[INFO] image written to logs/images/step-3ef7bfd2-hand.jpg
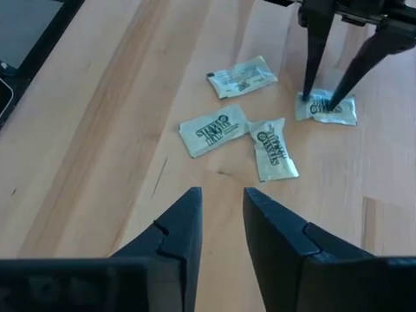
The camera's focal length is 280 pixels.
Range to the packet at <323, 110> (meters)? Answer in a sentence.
That's 0.263 m.
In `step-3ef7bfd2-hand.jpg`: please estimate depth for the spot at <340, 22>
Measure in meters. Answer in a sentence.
That's 0.313 m.
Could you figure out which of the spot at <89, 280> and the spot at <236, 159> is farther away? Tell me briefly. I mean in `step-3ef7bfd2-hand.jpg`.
Farther: the spot at <236, 159>
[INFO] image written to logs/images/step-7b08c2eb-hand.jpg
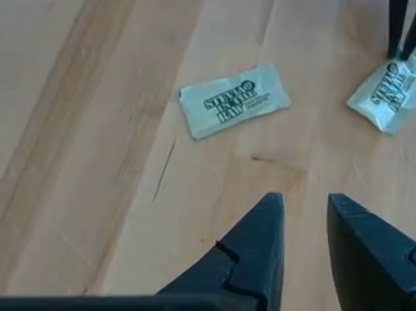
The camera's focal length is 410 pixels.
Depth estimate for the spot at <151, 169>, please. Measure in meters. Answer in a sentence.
The depth is 0.233 m.
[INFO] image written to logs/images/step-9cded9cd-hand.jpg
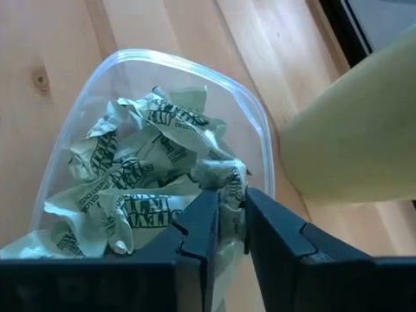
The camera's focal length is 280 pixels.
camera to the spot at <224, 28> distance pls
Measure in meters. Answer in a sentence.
I'd say 0.226 m.
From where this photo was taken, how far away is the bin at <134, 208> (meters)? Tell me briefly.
0.103 m from the camera.
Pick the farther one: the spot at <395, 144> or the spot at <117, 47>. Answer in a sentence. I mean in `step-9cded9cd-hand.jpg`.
It's the spot at <117, 47>.
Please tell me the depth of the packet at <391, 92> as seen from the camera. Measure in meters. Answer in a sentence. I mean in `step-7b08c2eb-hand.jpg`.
It's about 0.237 m away.
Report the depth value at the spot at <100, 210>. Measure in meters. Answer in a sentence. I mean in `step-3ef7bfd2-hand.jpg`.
It's 0.219 m away.
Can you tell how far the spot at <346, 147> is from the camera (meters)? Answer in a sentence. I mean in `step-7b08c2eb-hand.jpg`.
It's 0.227 m away.
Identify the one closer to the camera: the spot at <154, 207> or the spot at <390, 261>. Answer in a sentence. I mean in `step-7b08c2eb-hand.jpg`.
The closer one is the spot at <390, 261>.
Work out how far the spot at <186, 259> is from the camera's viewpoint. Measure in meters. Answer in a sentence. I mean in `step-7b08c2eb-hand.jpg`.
The spot at <186, 259> sits about 0.212 m away.
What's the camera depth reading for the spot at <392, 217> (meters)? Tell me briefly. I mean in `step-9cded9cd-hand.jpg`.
Roughly 0.244 m.
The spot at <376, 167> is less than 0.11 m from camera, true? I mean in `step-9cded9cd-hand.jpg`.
No
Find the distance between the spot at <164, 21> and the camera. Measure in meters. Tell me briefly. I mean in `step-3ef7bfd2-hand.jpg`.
Close to 0.305 m.
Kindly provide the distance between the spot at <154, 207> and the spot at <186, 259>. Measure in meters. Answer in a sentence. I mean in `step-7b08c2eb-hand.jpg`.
It comes to 0.033 m.
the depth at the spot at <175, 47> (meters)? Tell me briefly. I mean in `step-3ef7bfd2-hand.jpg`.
Depth: 0.290 m.
